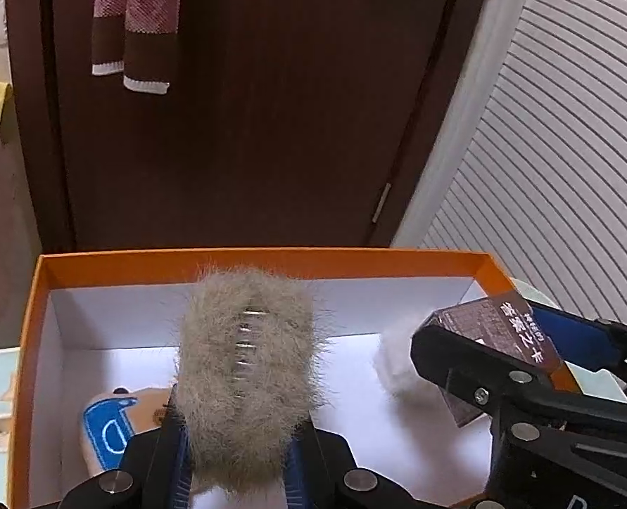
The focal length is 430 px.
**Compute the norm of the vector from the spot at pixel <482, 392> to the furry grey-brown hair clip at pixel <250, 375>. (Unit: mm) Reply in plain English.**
As the crow flies, the spot at pixel <482, 392> to the furry grey-brown hair clip at pixel <250, 375> is 70 millimeters.

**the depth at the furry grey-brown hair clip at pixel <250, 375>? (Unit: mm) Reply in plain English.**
Relative to the camera, the furry grey-brown hair clip at pixel <250, 375> sits at a depth of 95 millimeters.

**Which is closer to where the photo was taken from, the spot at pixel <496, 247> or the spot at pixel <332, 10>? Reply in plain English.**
Between the spot at pixel <496, 247> and the spot at pixel <332, 10>, the one more in the foreground is the spot at pixel <332, 10>.

